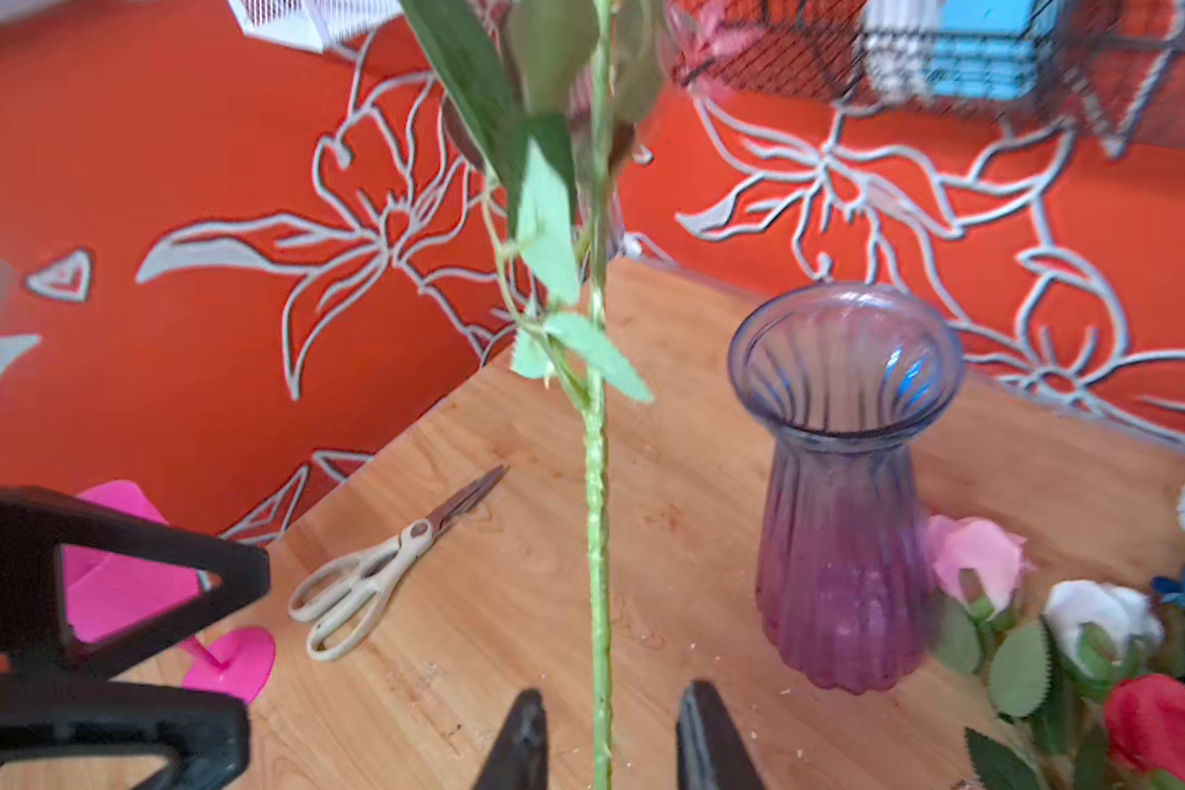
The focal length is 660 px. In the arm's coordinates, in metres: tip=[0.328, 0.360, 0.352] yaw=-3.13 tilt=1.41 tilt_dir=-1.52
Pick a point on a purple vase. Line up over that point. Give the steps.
Purple vase: pixel (843, 504)
Going straight down, the gripper lands: below the image
Offset right in the image ≈ 0.073 m
Offset up in the image ≈ 0.164 m
Image right, in the arm's axes = (cos(yaw), sin(yaw)) = (cos(-3.13), sin(-3.13)) = (-1.000, -0.012)
Image up, in the arm's axes = (-sin(yaw), cos(yaw)) = (0.012, -1.000)
Move = offset right × image right + offset up × image up = 0.073 × (-1.000, -0.012) + 0.164 × (0.012, -1.000) = (-0.071, -0.165) m
Target = tip + move = (0.328, 0.360) + (-0.071, -0.165) = (0.257, 0.195) m
Distance to move = √((-0.071)² + (-0.165)²) = 0.180 m
Lined up already (within 0.02 m)? 0.180 ≥ 0.02, so no
